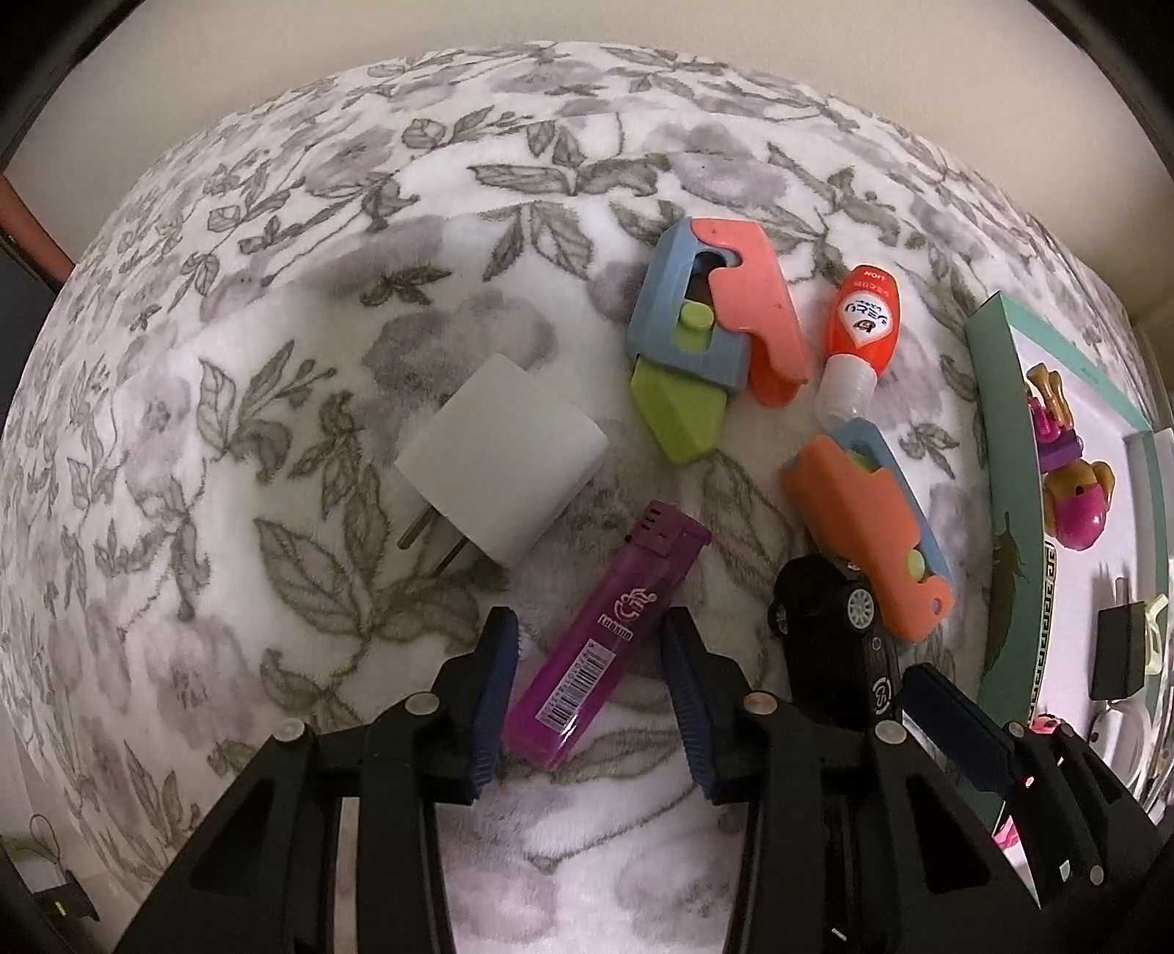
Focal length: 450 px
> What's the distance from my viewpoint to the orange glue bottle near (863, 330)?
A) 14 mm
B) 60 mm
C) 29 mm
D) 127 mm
D)
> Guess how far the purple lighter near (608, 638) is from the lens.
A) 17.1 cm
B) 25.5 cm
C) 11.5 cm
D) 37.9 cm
C)
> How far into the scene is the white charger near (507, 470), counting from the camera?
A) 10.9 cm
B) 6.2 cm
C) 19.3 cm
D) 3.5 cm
A)
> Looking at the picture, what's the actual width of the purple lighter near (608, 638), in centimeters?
1.9 cm
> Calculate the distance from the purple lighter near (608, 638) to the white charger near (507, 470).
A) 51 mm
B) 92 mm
A)
